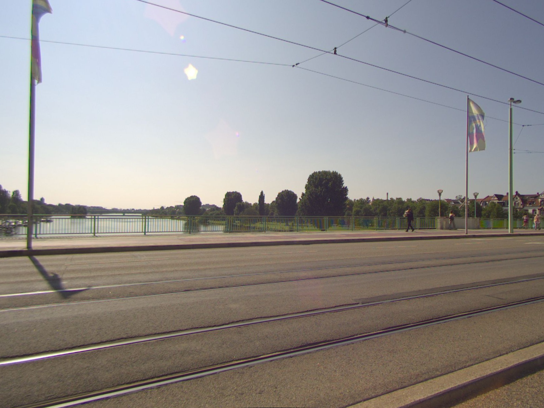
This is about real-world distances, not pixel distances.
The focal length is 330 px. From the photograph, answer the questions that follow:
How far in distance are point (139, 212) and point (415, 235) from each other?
16.9m

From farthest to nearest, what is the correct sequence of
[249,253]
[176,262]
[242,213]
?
[242,213] > [249,253] > [176,262]

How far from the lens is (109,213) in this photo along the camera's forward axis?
59.0 ft

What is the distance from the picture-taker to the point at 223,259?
10.3 metres

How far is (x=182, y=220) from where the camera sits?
19717 mm

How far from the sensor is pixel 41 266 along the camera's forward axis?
28.4 feet

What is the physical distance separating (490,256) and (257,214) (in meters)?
14.0

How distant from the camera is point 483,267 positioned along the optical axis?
848cm

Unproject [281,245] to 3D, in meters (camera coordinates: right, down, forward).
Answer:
(0.43, 1.80, 15.22)

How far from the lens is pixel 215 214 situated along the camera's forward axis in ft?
67.9

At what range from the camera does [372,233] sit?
20.9m

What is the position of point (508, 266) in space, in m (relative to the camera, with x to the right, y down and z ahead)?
(6.10, 1.54, 8.53)

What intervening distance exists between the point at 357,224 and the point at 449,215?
32.0 ft

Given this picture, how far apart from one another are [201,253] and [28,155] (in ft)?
24.2

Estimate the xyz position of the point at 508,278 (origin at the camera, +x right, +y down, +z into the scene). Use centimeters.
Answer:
(513, 155, 716)

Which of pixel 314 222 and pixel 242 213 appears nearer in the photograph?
pixel 242 213

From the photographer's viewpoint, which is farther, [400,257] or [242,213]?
[242,213]

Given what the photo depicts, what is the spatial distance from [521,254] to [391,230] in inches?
498

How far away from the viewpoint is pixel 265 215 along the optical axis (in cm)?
2227

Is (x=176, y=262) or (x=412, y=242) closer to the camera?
(x=176, y=262)

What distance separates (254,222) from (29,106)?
13082 mm

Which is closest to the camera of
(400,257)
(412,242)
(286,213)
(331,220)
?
(400,257)

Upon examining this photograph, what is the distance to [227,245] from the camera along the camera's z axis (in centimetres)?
1495
